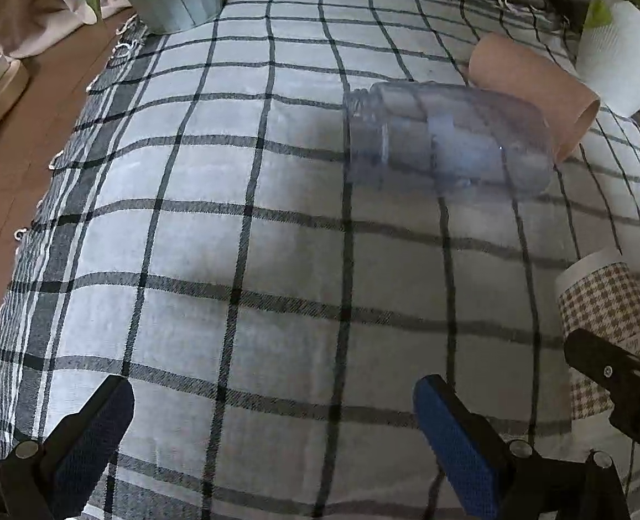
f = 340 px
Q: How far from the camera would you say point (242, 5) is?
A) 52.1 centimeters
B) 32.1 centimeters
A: B)
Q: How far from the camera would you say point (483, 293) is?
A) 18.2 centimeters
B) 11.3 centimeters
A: A)
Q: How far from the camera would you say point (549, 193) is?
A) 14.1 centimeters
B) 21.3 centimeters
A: B)
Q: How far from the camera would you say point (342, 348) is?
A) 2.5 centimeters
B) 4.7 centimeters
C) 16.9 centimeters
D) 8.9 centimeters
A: C)
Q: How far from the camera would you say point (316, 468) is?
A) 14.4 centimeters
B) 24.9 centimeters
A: A)
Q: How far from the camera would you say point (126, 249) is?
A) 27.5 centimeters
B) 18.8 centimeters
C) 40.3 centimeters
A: B)
